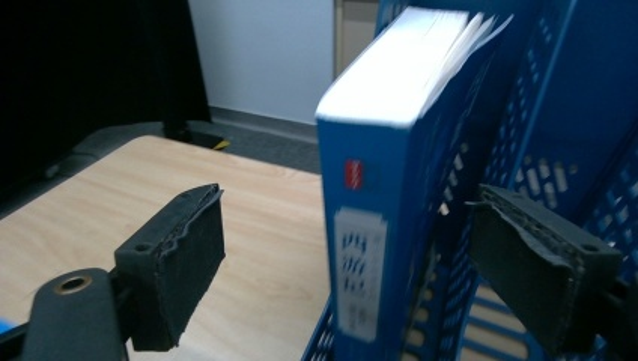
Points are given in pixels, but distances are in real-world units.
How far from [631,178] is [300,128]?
5.074ft

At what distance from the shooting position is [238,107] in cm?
179.7

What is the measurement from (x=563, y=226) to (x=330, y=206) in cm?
6.8

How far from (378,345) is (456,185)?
0.19 meters

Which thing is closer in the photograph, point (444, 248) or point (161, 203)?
point (444, 248)

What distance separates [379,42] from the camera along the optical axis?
0.504ft

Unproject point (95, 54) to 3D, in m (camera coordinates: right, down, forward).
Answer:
(-0.943, -0.532, 1.374)

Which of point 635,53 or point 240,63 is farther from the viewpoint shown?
point 240,63

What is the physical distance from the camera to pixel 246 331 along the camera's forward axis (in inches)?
11.67

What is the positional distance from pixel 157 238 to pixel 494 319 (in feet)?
1.07

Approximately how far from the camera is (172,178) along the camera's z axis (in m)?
0.48

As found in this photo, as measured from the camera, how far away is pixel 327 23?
1.35 metres

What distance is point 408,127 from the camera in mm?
90

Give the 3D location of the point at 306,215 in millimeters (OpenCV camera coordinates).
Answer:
(-15, 45, 414)

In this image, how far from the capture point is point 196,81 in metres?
1.46

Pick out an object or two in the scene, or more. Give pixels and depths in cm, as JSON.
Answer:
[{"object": "upright blue book", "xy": [376, 226], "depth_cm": 11.5}]

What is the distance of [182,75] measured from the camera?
1.44m
